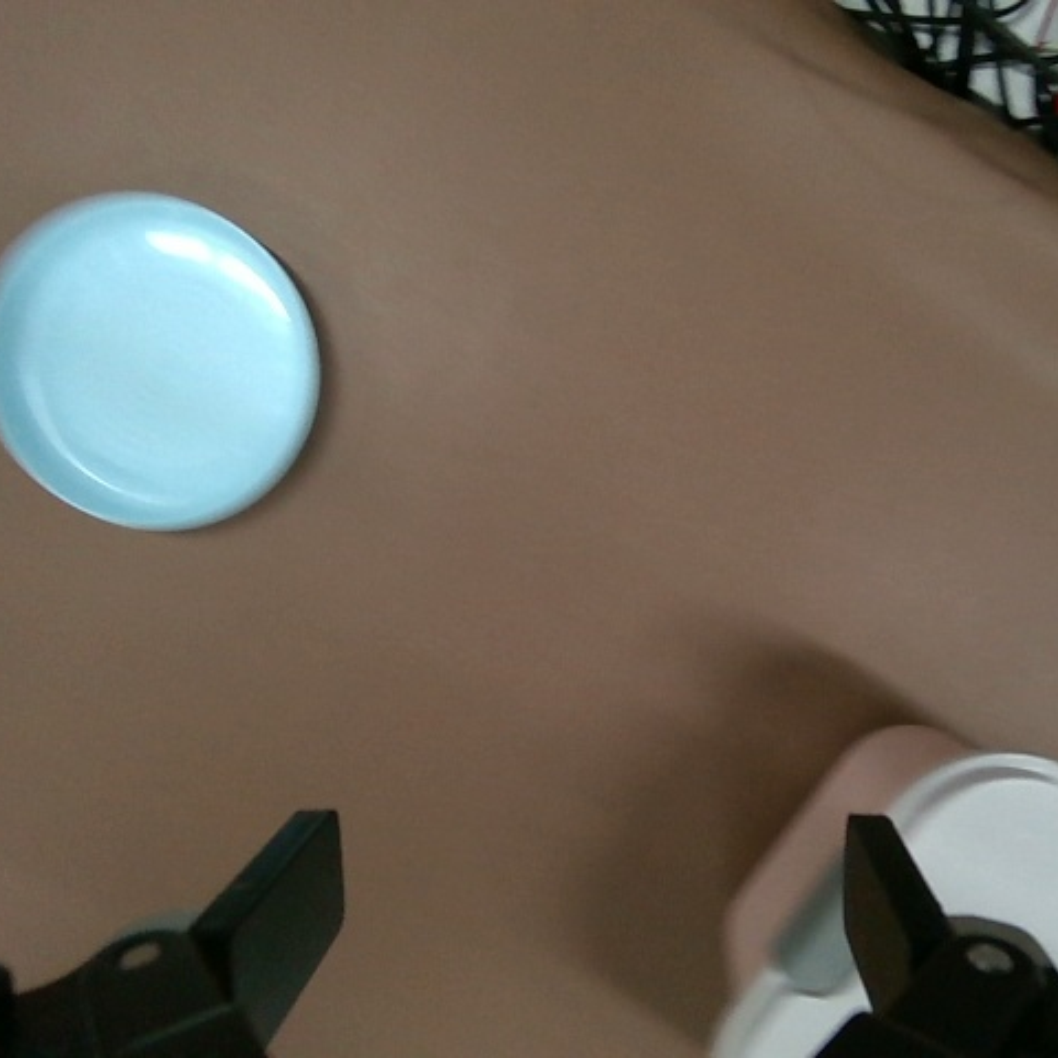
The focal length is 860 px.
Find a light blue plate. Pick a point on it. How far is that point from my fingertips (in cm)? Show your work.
Where the fingertips would meet: pixel (592, 861), depth ~ 16.4 cm
Light blue plate: pixel (146, 362), depth ~ 49.1 cm
Ahead = object depth - fingertip depth = 49.1 - 16.4 = 32.7 cm
Right of the fingertips ~ -27.9 cm
Down from the fingertips ~ -16.4 cm
Total distance = sqrt(ahead**2 + right**2 + down**2) = sqrt(32.7**2 + (-27.9)**2 + (-16.4)**2) = 46.0 cm
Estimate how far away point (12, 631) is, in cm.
50.3
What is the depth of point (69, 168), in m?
0.483
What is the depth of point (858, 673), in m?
0.535
